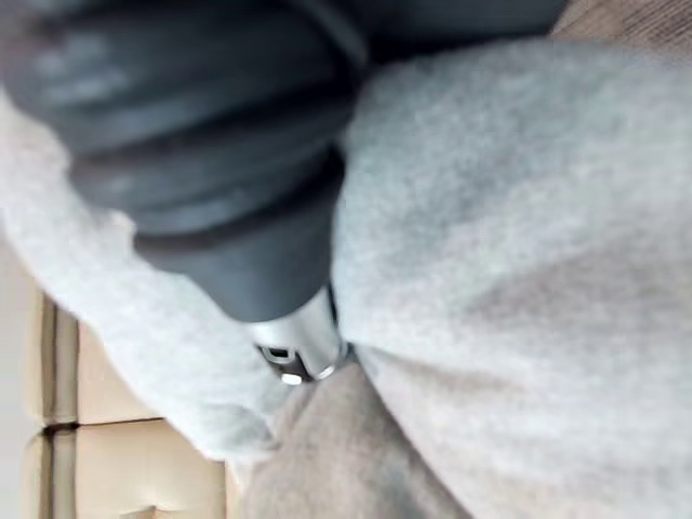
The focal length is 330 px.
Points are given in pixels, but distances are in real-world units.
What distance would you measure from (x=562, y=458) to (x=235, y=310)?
7.6 cm

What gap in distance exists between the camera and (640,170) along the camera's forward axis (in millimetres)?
67

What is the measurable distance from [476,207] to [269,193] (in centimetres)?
4.5

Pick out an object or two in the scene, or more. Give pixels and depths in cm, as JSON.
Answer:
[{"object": "cushion", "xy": [519, 250], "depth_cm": 7.0}]

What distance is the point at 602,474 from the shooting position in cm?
6.6

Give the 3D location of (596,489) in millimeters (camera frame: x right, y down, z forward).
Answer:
(54, 45, 67)

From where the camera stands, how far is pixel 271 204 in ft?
0.21

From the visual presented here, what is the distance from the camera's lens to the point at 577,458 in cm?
6.6

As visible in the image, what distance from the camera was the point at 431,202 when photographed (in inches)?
2.88

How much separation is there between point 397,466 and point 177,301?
0.07 m

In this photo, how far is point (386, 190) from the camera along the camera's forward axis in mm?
75

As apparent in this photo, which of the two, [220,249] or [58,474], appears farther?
[58,474]

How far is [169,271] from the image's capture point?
72 mm

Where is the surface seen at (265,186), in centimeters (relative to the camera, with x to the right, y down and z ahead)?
(-1.4, -1.7, 6.4)

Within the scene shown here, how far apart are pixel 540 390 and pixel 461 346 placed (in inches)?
0.65

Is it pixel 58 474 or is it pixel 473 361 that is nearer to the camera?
pixel 473 361

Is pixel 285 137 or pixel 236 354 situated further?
pixel 236 354

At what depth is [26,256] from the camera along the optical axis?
7.4cm
